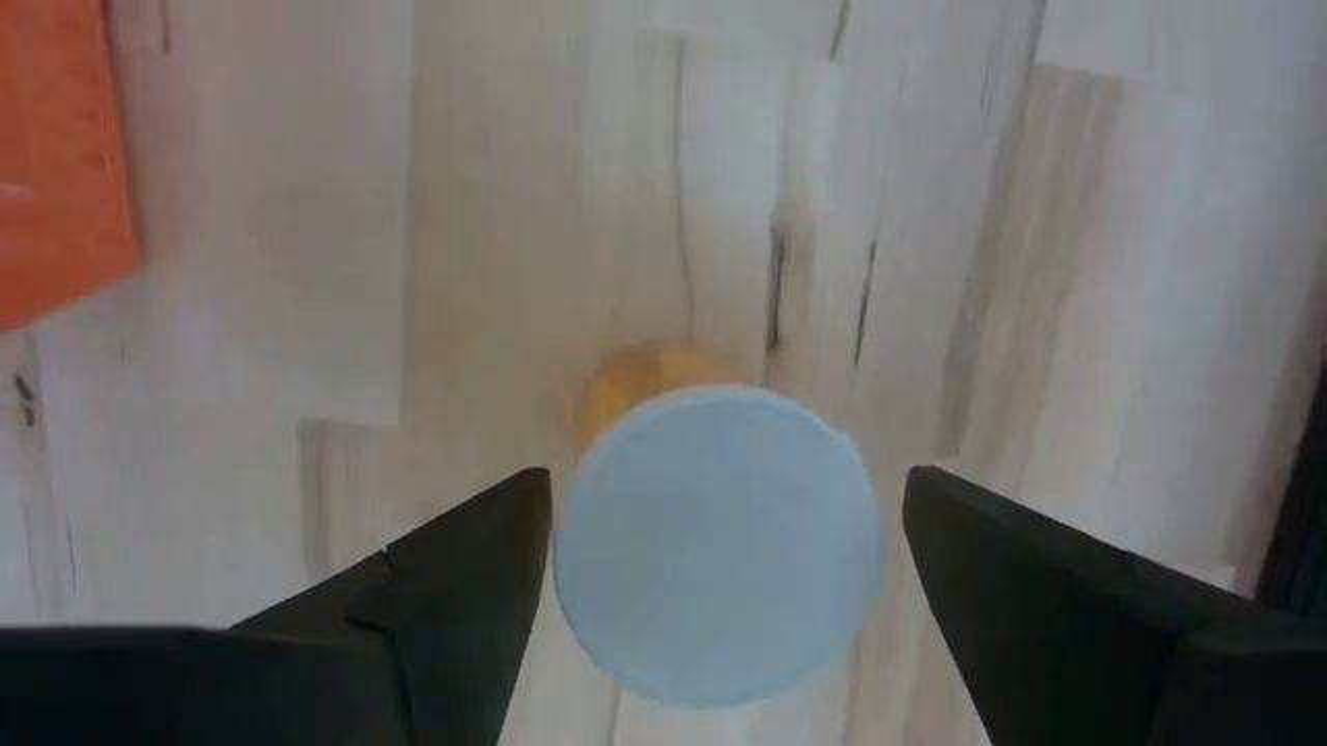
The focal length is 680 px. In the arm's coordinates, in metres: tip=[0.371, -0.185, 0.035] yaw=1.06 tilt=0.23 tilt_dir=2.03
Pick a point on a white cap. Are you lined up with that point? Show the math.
White cap: at (720, 546)
Going straight down, the gripper lands at: (729, 492)
Offset right in the image ≈ -0.006 m
Offset up in the image ≈ 0.000 m
Image right, in the arm's axes = (cos(yaw), sin(yaw)) = (cos(1.06), sin(1.06)) = (0.489, 0.872)
Image up, in the arm's axes = (-sin(yaw), cos(yaw)) = (-0.872, 0.489)
Move = offset right × image right + offset up × image up = -0.006 × (0.489, 0.872) + 0.000 × (-0.872, 0.489) = (-0.003, -0.005) m
New position = tip + move = (0.371, -0.185) + (-0.003, -0.005) = (0.368, -0.190) m
Length of the move = √((-0.003)² + (-0.005)²) = 0.006 m
Lined up (within 0.02 m)? 0.006 < 0.02, so yes
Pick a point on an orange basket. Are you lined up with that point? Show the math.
Orange basket: at (67, 216)
Going straight down, the gripper lands at: (729, 492)
Offset right in the image ≈ -0.103 m
Offset up in the image ≈ 0.043 m
Image right, in the arm's axes = (cos(yaw), sin(yaw)) = (cos(1.06), sin(1.06)) = (0.489, 0.872)
Image up, in the arm's axes = (-sin(yaw), cos(yaw)) = (-0.872, 0.489)
Move = offset right × image right + offset up × image up = -0.103 × (0.489, 0.872) + 0.043 × (-0.872, 0.489) = (-0.088, -0.069) m
New position = tip + move = (0.371, -0.185) + (-0.088, -0.069) = (0.283, -0.254) m
Length of the move = √((-0.088)² + (-0.069)²) = 0.112 m
Lined up (within 0.02 m)? 0.112 ≥ 0.02, so no
